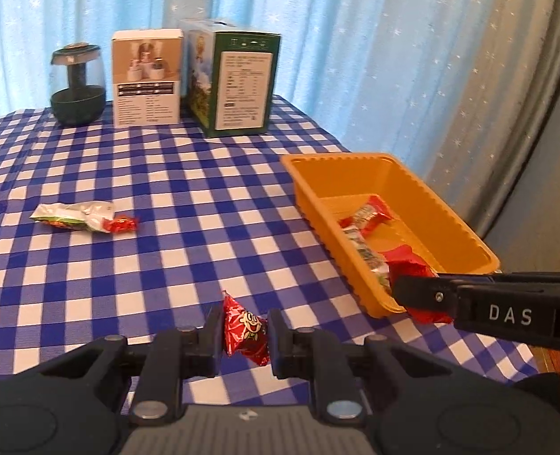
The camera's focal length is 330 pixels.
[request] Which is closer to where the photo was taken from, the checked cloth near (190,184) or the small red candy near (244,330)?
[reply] small red candy
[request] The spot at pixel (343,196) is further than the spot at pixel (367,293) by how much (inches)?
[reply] 7.3
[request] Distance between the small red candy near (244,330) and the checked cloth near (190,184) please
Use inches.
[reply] 14.7
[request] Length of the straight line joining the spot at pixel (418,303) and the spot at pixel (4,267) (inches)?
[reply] 16.3
